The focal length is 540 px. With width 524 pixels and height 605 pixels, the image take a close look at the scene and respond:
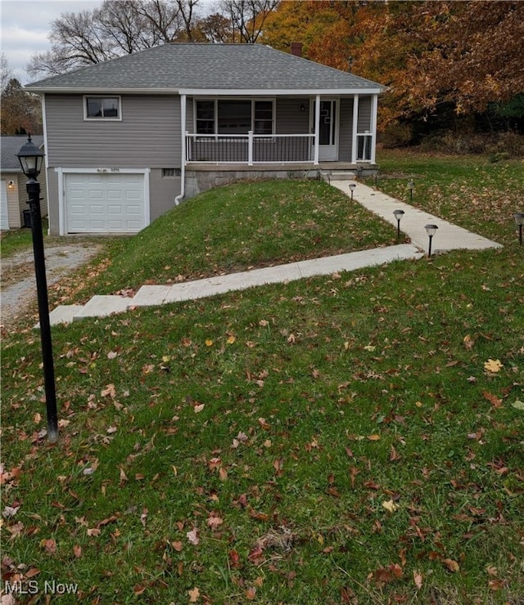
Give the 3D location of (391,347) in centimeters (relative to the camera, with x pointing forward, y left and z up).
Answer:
(501, -120, -42)

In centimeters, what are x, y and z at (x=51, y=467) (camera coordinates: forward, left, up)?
(400, 155, -122)

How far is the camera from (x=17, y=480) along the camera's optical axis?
154 inches

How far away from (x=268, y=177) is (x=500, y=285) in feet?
36.9

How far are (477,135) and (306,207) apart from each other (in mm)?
18377

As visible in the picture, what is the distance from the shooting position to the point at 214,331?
5.88 metres

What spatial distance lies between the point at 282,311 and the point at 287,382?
5.24ft

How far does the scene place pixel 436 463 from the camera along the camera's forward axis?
3.57 m

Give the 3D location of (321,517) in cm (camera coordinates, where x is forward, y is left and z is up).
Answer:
(328, -36, -130)

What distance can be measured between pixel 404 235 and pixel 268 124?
11034mm

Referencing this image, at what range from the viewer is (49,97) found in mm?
16938

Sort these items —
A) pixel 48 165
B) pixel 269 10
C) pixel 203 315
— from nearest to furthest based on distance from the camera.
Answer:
pixel 203 315
pixel 48 165
pixel 269 10

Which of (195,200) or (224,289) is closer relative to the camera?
(224,289)

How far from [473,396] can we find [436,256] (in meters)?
3.49

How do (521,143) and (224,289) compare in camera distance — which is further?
(521,143)

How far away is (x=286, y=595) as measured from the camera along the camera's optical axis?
284 cm

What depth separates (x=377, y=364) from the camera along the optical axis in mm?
4766

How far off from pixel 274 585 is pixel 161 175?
52.5ft

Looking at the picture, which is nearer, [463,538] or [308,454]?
[463,538]

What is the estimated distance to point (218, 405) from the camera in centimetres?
447

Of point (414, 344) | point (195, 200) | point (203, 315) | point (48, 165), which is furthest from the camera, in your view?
point (48, 165)

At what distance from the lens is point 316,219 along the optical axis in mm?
10102

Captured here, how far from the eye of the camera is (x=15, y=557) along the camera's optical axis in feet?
10.6
